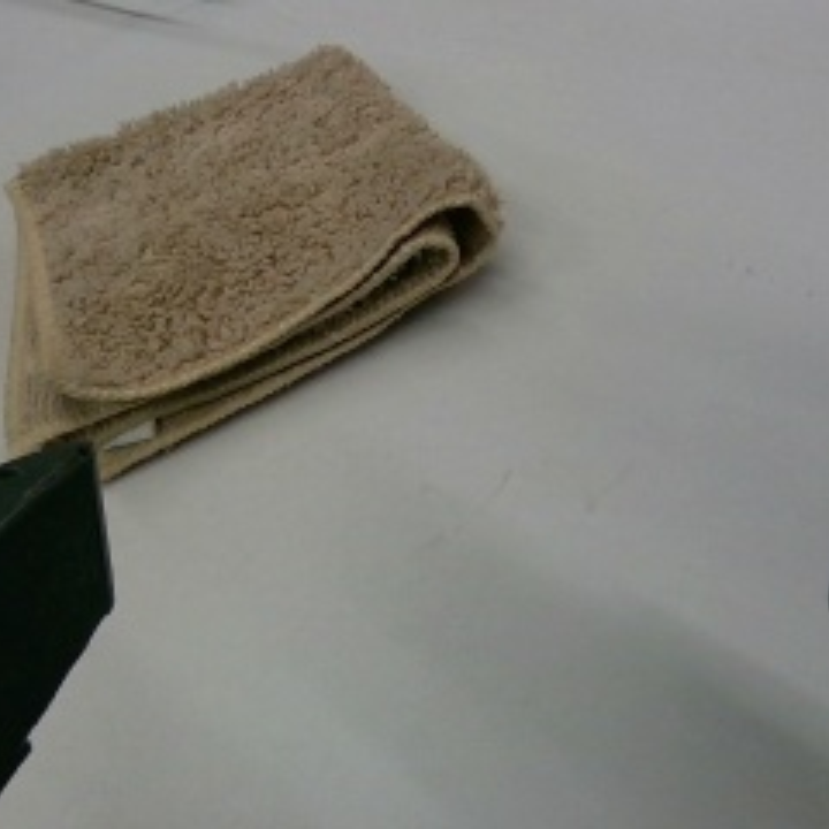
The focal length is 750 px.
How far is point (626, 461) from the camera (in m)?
0.155
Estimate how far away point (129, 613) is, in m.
0.160
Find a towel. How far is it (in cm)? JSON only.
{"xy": [240, 243], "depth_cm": 20.5}
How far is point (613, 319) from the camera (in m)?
0.180
